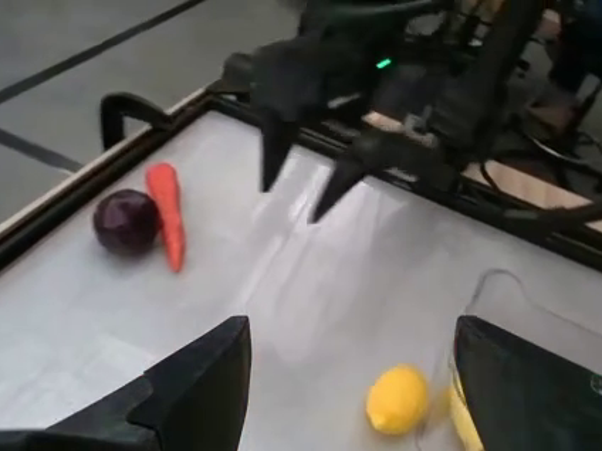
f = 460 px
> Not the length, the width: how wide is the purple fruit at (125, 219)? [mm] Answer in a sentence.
For the purple fruit at (125, 219), the width is 62 mm.
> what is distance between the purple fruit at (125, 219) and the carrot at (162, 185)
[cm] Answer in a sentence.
The distance of the purple fruit at (125, 219) from the carrot at (162, 185) is about 8.5 cm.
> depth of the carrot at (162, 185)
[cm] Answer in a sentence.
The distance between the lens and the carrot at (162, 185) is 52.3 cm.
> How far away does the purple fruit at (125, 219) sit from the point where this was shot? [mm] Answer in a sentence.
The purple fruit at (125, 219) lies at roughly 452 mm from the camera.
